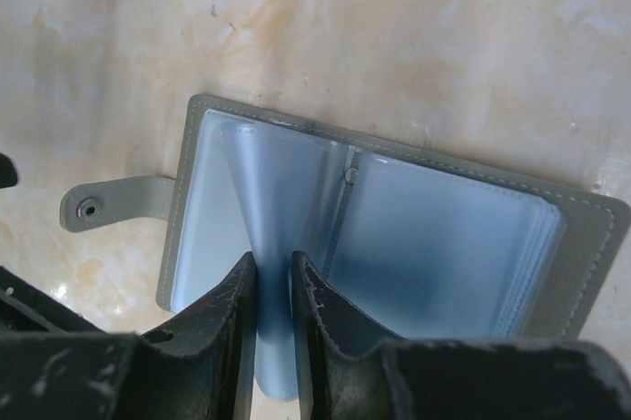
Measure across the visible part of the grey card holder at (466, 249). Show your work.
Real span: about 16.5 cm
Opposite edges: (168, 226), (578, 332)
Span in the image = sqrt((578 - 168)^2 + (332 - 226)^2) = 423 px
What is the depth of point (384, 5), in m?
0.137
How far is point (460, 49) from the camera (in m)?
0.130
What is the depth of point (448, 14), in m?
0.130
